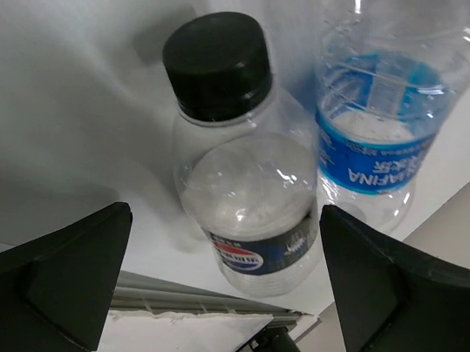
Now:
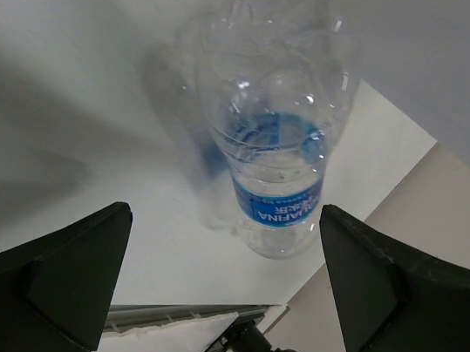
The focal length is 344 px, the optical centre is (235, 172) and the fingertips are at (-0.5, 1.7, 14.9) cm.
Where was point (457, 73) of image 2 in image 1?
out of view
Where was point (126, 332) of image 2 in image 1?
[161, 314]
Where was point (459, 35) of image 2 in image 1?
out of view
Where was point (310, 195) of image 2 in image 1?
[423, 150]
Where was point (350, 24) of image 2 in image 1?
out of view
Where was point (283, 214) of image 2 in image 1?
[382, 175]
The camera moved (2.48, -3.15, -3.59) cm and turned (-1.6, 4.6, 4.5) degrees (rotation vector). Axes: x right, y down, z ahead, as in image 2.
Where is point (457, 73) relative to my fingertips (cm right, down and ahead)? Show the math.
In image 1: out of view, so can't triangulate
Estimated depth ≈ 14.8 cm
Right of the camera ≈ 9.7 cm
Down from the camera ≈ -4.3 cm
Offset = (right, down, depth) − fingertips = (9.7, -4.3, 14.8) − (-0.5, 1.7, 14.9) = (10.2, -6.0, -0.1) cm
Between the fingers? no
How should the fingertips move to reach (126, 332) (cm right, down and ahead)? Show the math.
In image 1: (161, 314)
Lens distortion: small
Without the rotation = (161, 314) rotated by (1.6, -4.6, -4.5) degrees = (144, 312)
Disparity in y = 312 − 332 = -20 px
Pixels from centre = 312 − 172 = 140 px
Depth = (focal length × move down − pixels from centre × move ahead) ÷ disparity = (344 × (-3.15) − 140 × (-3.59)) ÷ (-20) = (-1083.6 − (-502.6)) ÷ (-20) = -581 ÷ (-20) = 29.1 cm
Right of the camera ≈ -9.4 cm
Down from the camera ≈ 13.7 cm
Offset = (right, down, depth) − fingertips = (-9.4, 13.7, 29.1) − (-0.5, 1.7, 14.9) = (-8.9, 12.0, 14.2) cm
Between the fingers? no
